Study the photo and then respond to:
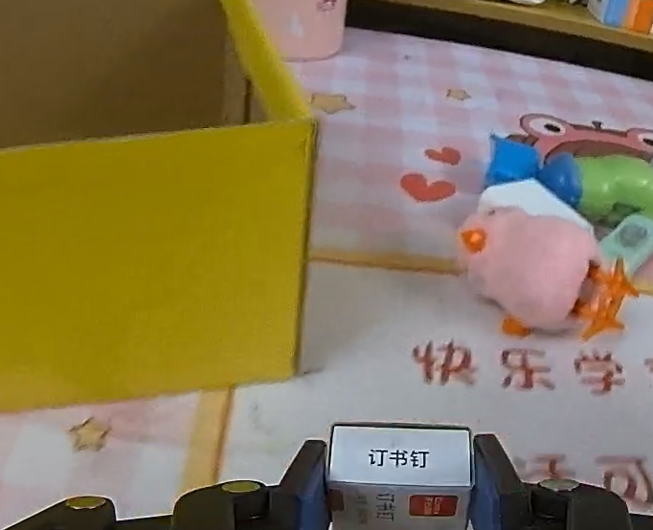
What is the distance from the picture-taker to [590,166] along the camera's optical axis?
15.42 inches

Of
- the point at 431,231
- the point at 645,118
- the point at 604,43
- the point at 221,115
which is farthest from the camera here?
the point at 604,43

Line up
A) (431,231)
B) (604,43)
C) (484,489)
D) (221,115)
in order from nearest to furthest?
(484,489)
(431,231)
(221,115)
(604,43)

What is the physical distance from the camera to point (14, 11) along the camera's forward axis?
35.8 cm

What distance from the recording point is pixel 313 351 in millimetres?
307

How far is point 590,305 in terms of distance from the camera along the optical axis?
30.8 cm

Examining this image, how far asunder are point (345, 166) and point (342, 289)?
0.391 feet

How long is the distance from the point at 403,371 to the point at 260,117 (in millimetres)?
122

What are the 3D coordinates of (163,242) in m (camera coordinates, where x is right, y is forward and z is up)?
(-0.054, 0.233, 0.007)

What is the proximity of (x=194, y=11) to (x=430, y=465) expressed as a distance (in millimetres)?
330

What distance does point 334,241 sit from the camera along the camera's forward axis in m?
0.374

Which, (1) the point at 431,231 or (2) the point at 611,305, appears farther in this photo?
(1) the point at 431,231

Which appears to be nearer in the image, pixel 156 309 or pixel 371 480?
pixel 371 480

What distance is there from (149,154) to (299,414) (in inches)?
4.79

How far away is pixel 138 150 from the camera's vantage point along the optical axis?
0.209 meters

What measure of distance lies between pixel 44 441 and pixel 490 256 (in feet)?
0.684

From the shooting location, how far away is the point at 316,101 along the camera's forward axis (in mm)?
508

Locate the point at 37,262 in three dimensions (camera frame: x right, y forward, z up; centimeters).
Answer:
(-9.6, 22.4, 0.1)

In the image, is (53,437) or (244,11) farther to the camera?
(244,11)

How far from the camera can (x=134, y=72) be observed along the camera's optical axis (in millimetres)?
400

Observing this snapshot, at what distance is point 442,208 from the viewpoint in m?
0.409

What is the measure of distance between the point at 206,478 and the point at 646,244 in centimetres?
26.4

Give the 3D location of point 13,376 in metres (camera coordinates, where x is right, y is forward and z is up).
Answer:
(-0.120, 0.252, -0.041)
